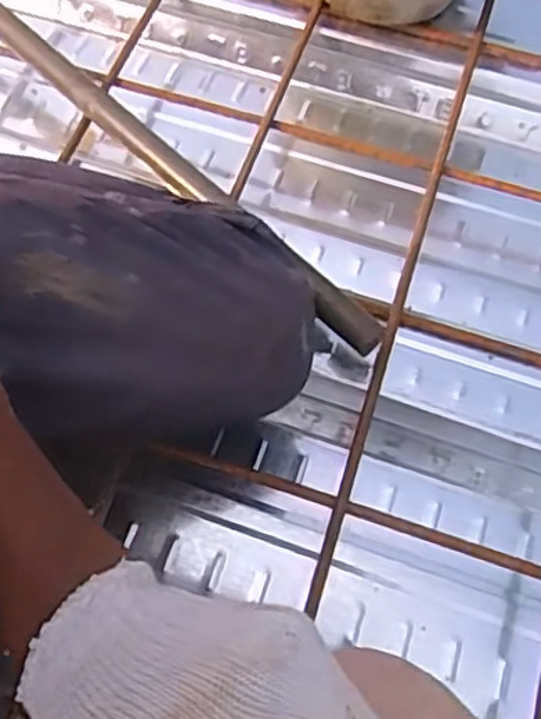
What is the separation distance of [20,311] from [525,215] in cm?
45.3

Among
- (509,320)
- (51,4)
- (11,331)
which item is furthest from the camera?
(51,4)

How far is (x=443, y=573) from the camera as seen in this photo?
1.923 feet

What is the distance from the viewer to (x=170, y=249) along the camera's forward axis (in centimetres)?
44.7

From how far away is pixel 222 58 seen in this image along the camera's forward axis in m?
0.755

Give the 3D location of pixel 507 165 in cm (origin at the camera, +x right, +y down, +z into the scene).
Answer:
(22.2, -18.3, 71.9)

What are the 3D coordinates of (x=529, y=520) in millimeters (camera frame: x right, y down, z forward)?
(188, 115, 587)

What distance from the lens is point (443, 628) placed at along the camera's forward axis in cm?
56.8

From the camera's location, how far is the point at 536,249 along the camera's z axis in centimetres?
68.6

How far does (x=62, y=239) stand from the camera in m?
0.425

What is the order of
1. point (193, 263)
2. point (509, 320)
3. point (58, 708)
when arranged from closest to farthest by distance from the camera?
point (58, 708)
point (193, 263)
point (509, 320)

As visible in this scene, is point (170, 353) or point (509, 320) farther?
point (509, 320)

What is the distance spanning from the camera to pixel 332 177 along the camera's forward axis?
0.703 meters

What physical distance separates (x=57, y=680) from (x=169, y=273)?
0.743ft

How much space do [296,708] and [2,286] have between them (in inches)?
10.11

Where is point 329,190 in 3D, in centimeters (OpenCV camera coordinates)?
(5.4, -15.5, 70.4)

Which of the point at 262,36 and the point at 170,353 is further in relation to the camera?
the point at 262,36

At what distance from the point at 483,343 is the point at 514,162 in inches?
8.92

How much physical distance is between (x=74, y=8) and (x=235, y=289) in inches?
19.09

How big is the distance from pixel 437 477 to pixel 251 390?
20.2cm

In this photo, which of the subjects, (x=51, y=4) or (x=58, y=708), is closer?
(x=58, y=708)

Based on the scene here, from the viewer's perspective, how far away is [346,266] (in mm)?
618

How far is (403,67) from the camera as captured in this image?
2.333 feet
